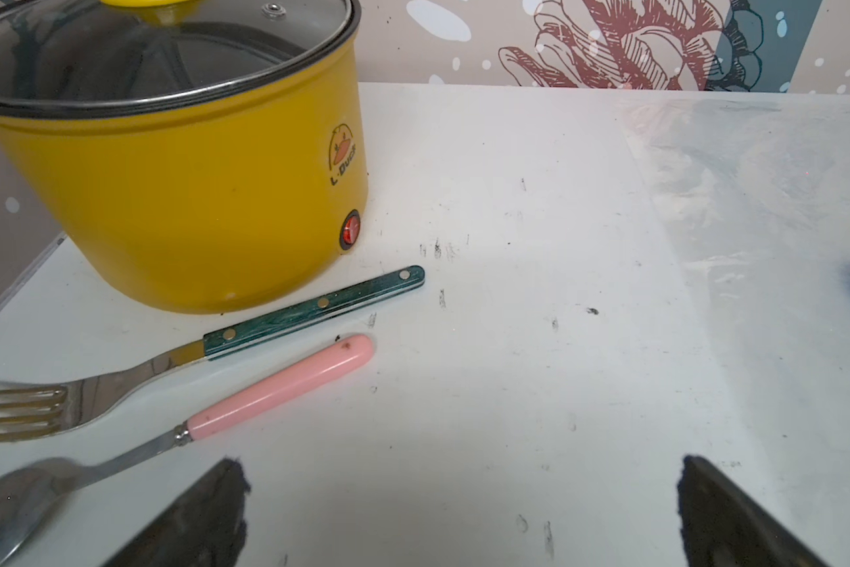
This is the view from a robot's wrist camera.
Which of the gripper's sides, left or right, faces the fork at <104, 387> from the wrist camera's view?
left
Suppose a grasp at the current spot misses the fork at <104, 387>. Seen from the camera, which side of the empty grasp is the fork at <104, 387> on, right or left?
left
